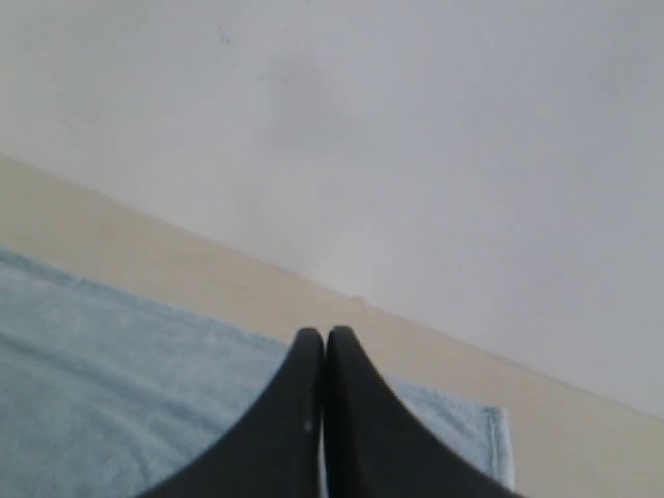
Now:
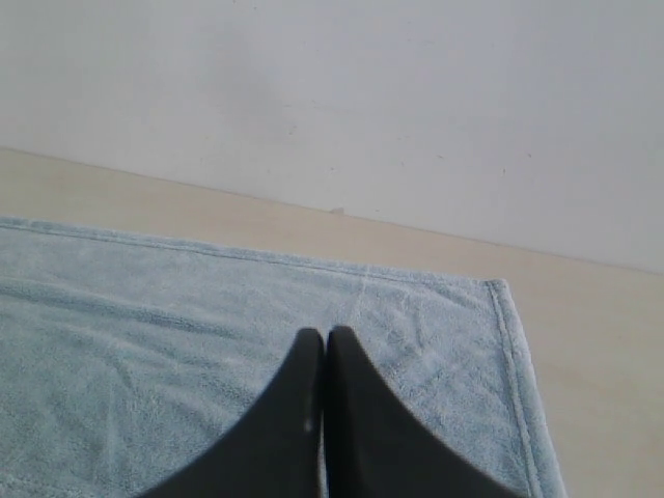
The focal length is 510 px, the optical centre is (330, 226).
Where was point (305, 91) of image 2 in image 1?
[343, 192]
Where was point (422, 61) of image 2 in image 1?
[456, 188]
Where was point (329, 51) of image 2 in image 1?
[370, 163]
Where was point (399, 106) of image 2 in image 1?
[429, 222]
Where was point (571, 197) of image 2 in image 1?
[581, 333]
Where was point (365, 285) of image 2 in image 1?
hidden
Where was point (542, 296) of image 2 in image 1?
[539, 432]
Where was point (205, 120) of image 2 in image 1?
[248, 199]
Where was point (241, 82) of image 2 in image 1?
[286, 173]
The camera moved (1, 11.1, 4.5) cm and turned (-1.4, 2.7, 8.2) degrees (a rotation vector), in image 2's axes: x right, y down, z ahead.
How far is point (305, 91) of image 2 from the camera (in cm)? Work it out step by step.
Match in image 1: (343, 192)
Lens distortion: small
Corrected for the turn = (343, 192) rotated by (1.4, -2.7, -8.2) degrees = (313, 180)
Disparity in y = 180 - 91 = 89 px
Pixels from centre = 180 - 226 = -46 px
Depth = (focal length * move down - pixels from centre * move ahead) / disparity = (510 * 11.1 - (-46) * 4.5) / 89 = (5661 - (-207)) / 89 = 5868 / 89 = 65.9 cm
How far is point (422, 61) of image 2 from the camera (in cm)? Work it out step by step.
Match in image 1: (456, 188)
Lens distortion: small
Corrected for the turn = (456, 188) rotated by (1.4, -2.7, -8.2) degrees = (424, 160)
Disparity in y = 160 - 61 = 99 px
Pixels from centre = 160 - 226 = -66 px
Depth = (focal length * move down - pixels from centre * move ahead) / disparity = (510 * 11.1 - (-66) * 4.5) / 99 = (5661 - (-297)) / 99 = 5958 / 99 = 60.2 cm
